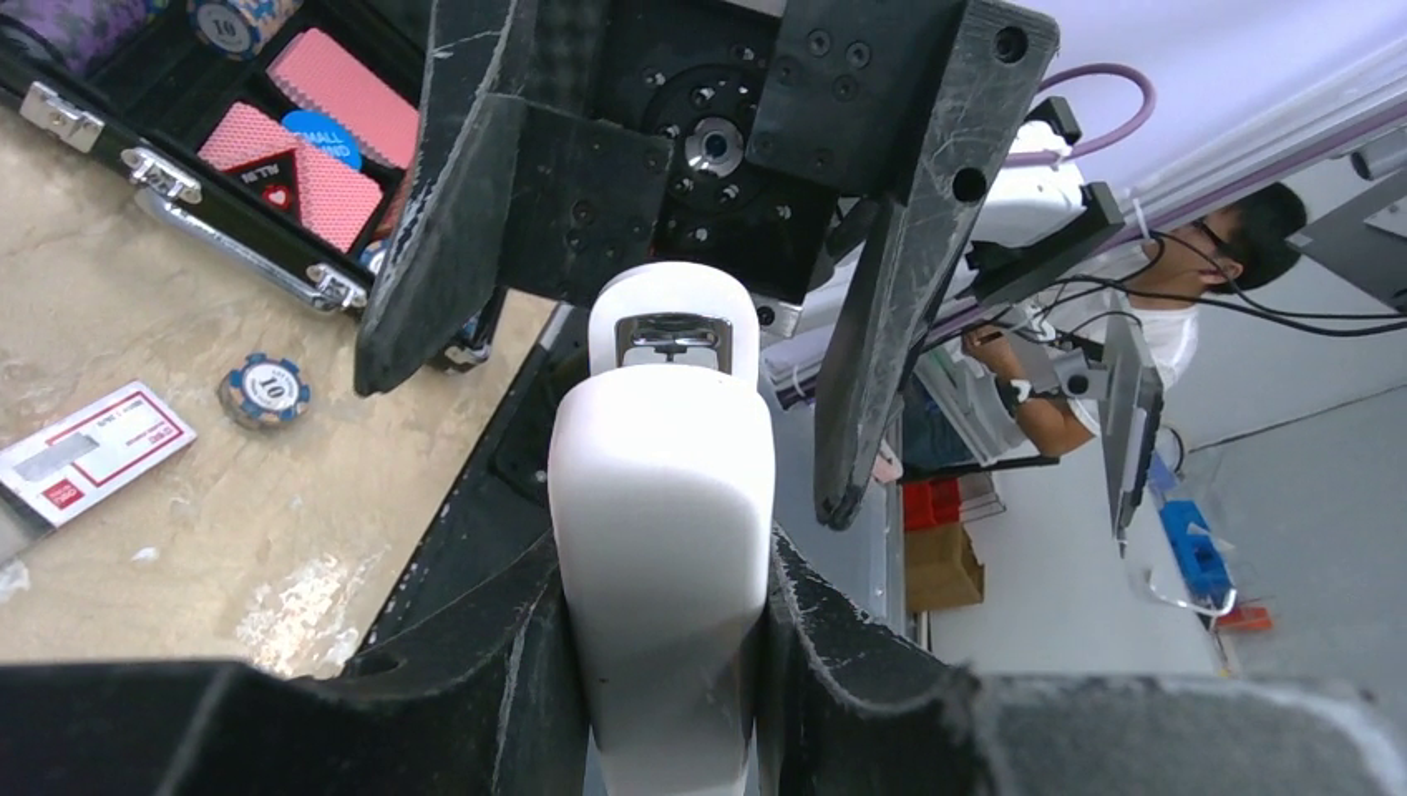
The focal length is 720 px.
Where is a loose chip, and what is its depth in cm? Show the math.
Location: (266, 390)
Opposite edges: (235, 418), (298, 366)
Size in pixels = √((298 − 235)² + (418 − 366)²) = 82 px
True size ≈ 4.2 cm
Depth = focal length × true size / size in pixels = 720 × 4.2 / 82 = 36.9 cm
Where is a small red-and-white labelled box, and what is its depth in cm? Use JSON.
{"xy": [92, 451], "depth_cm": 30.8}
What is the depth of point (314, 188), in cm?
43.5
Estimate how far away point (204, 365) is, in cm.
37.3
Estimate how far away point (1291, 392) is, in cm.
270.0
